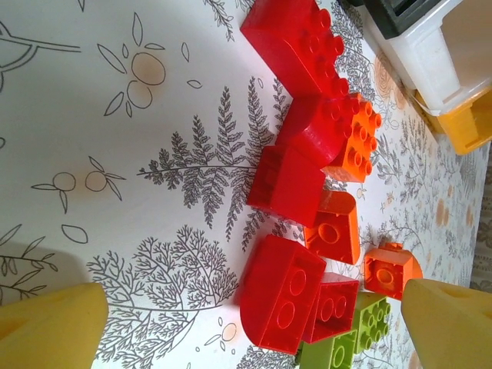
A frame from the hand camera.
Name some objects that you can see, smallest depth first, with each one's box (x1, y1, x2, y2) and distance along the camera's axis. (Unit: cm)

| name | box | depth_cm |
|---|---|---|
| red toy block | [241, 0, 349, 98] | 13.3 |
| red toy block | [240, 235, 326, 354] | 13.4 |
| red toy block | [247, 145, 325, 226] | 14.2 |
| red toy block | [276, 96, 360, 169] | 15.2 |
| red toy block | [304, 191, 361, 264] | 16.8 |
| red toy block | [302, 272, 359, 344] | 17.3 |
| orange toy block | [324, 94, 381, 183] | 17.4 |
| green toy block | [297, 330, 357, 369] | 17.8 |
| white plastic container | [367, 0, 492, 115] | 21.7 |
| green toy block | [352, 292, 391, 354] | 21.9 |
| orange toy block | [364, 243, 423, 301] | 23.6 |
| yellow plastic container | [427, 88, 492, 155] | 31.0 |

